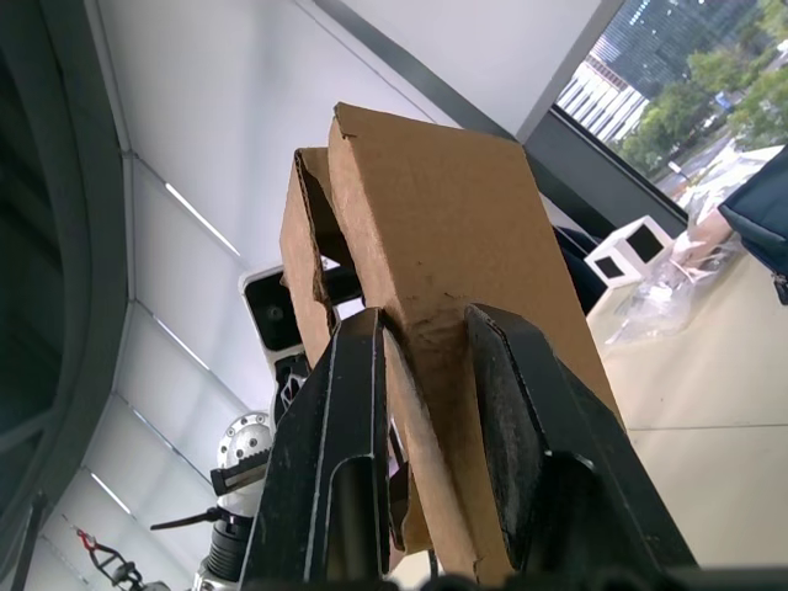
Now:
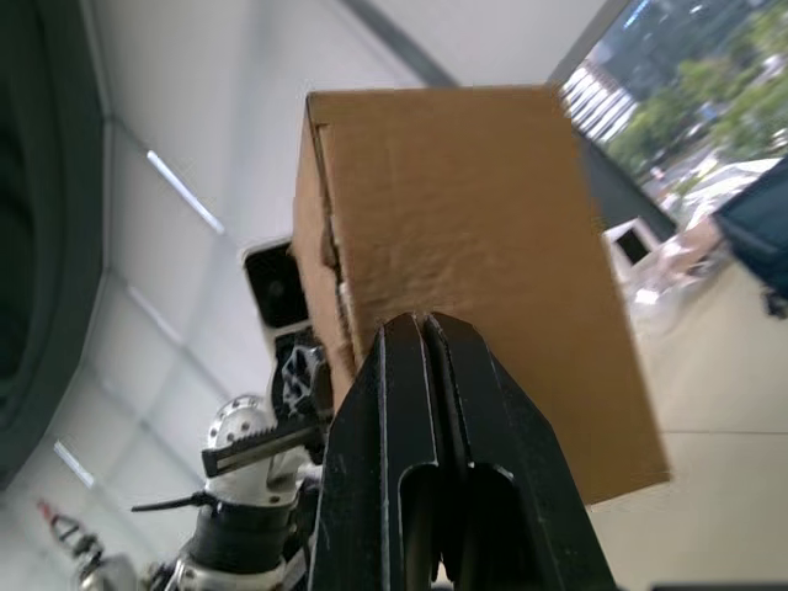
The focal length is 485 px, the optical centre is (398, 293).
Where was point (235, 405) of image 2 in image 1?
[244, 422]
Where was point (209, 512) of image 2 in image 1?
[224, 527]
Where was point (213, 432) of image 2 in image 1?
[223, 449]
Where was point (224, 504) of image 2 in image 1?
[236, 517]
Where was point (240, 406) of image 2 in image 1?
[248, 423]
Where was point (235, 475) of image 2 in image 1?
[247, 490]
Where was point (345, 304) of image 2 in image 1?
moved
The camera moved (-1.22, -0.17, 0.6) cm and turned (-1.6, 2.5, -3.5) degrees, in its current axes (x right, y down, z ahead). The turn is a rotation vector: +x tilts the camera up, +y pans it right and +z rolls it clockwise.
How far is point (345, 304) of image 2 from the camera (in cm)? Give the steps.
In image 1: it moved, so can't triangulate
Estimated depth ≈ 10.5 cm
